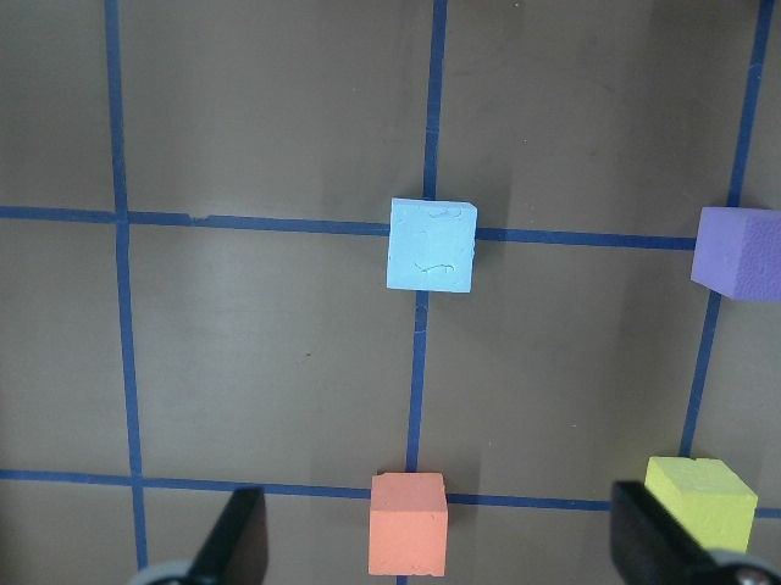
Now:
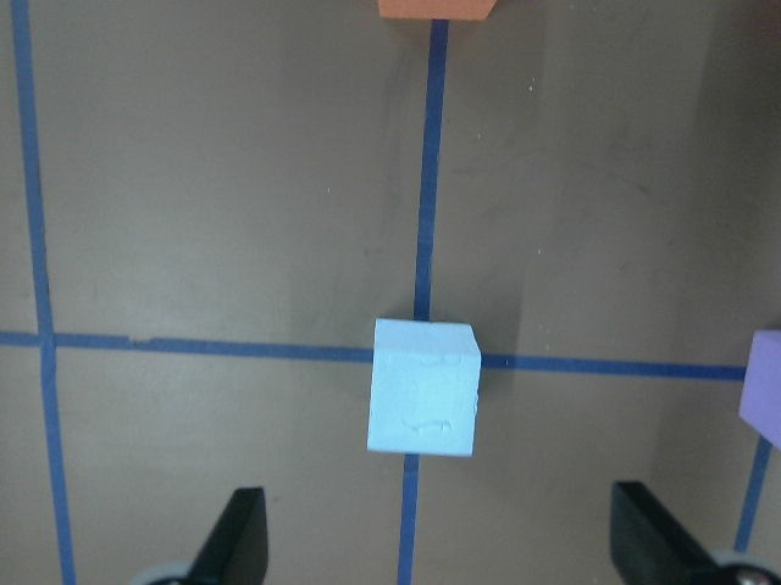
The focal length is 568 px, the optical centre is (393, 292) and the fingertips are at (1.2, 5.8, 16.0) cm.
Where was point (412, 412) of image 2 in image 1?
[422, 257]
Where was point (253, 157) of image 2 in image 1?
[293, 64]
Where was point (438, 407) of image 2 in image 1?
[443, 252]
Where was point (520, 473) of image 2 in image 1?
[511, 331]
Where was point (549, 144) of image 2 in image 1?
[532, 51]
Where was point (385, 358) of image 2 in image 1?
[400, 211]
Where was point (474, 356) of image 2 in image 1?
[471, 209]
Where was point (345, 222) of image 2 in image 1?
[368, 117]
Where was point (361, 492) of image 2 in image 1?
[379, 347]
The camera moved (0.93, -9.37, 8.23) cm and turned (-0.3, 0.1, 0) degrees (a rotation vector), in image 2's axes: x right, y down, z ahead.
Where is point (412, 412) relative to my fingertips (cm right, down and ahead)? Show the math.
In image 1: (422, 257)
Lens distortion: small
Corrected for the turn = (422, 257) rotated by (0.3, -0.1, 0) degrees = (421, 254)
Disparity in y = 254 - 412 = -158 px
Pixels from centre = 254 - 292 = -38 px
Depth = (focal length * move down - pixels from centre * move ahead) / disparity = (568 * (-9.37) - (-38) * 8.23) / (-158) = (-5322.16 - (-312.74)) / (-158) = -5009.42 / (-158) = 31.7 cm
Right of the camera = (x - centre x) * depth / focal length = (412 - 393) * 31.7 / 568 = 1.1 cm
Down from the camera = (y - centre y) * depth / focal length = (412 - 292) * 31.7 / 568 = 6.7 cm
Offset = (right, down, depth) - fingertips = (1.1, 6.7, 31.7) - (1.2, 5.8, 16.0) = (-0.1, 0.9, 15.7) cm
Between the fingers? no
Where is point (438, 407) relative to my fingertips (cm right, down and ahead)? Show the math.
In image 1: (443, 252)
Lens distortion: small
Corrected for the turn = (443, 252) rotated by (0.3, -0.1, 0) degrees = (442, 249)
Disparity in y = 249 - 407 = -158 px
Pixels from centre = 249 - 292 = -43 px
Depth = (focal length * move down - pixels from centre * move ahead) / disparity = (568 * (-9.37) - (-43) * 8.23) / (-158) = (-5322.16 - (-353.89)) / (-158) = -4968.27 / (-158) = 31.4 cm
Right of the camera = (x - centre x) * depth / focal length = (438 - 393) * 31.4 / 568 = 2.5 cm
Down from the camera = (y - centre y) * depth / focal length = (407 - 292) * 31.4 / 568 = 6.4 cm
Offset = (right, down, depth) - fingertips = (2.5, 6.4, 31.4) - (1.2, 5.8, 16.0) = (1.3, 0.6, 15.4) cm
Between the fingers? no
